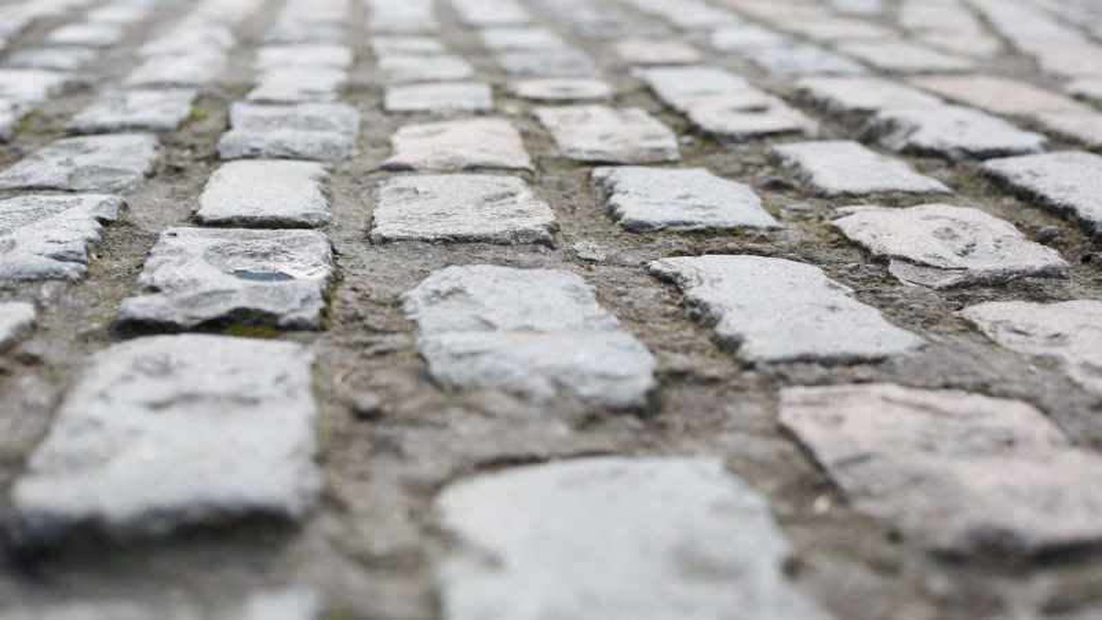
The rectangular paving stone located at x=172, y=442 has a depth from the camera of 25 in.
